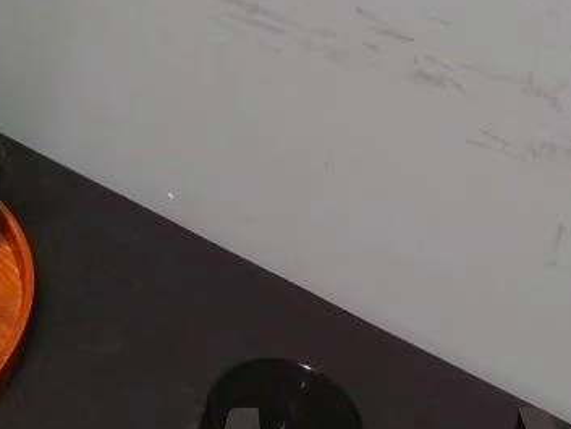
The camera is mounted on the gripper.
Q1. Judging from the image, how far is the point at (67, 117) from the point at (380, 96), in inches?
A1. ~9.6 inches

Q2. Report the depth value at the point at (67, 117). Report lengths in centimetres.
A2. Its depth is about 49.9 centimetres.

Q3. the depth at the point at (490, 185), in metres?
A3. Depth: 0.380 metres.

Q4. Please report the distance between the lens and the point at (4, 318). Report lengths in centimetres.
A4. I'd estimate 33.7 centimetres.

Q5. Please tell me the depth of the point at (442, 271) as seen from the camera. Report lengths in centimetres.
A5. Roughly 41.0 centimetres.

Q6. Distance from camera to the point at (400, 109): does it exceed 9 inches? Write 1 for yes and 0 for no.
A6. 1

